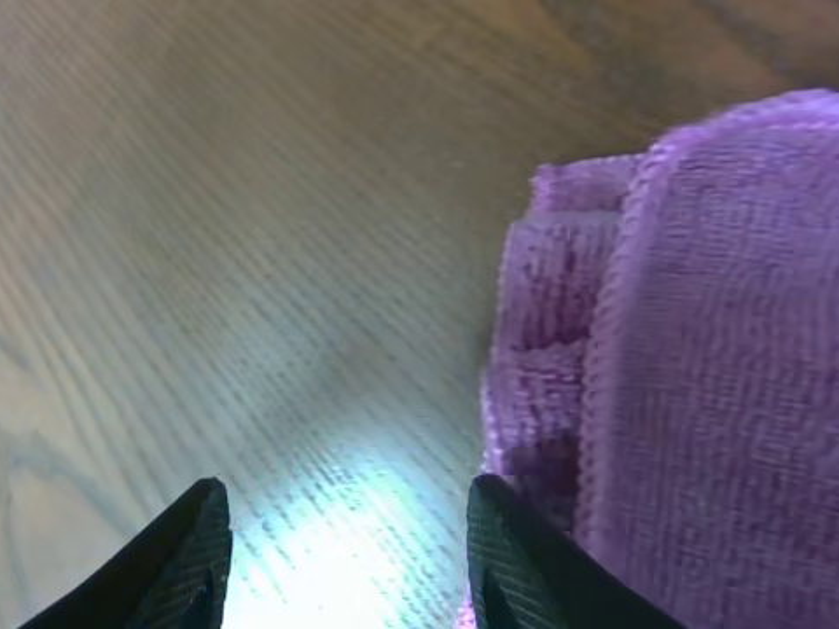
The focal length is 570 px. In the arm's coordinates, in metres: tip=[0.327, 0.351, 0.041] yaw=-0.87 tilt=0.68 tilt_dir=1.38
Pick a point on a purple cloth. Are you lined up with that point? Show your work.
Purple cloth: at (693, 383)
Spot straight below the gripper: (434, 468)
Gap right in the image: about 0.055 m
Gap up in the image: about 0.023 m
Image right, in the arm's axes = (cos(yaw), sin(yaw)) = (cos(-0.87), sin(-0.87)) = (0.645, -0.764)
Image up, in the arm's axes = (-sin(yaw), cos(yaw)) = (0.764, 0.645)
Move = gap right * image right + gap up * image up = 0.055 * (0.645, -0.764) + 0.023 * (0.764, 0.645) = (0.053, -0.027) m
New position = tip + move = (0.327, 0.351) + (0.053, -0.027) = (0.380, 0.324) m
Distance to move = sqrt(0.053^2 + (-0.027)^2) = 0.059 m
Lined up (within 0.02 m)? 0.059 >= 0.02, so no
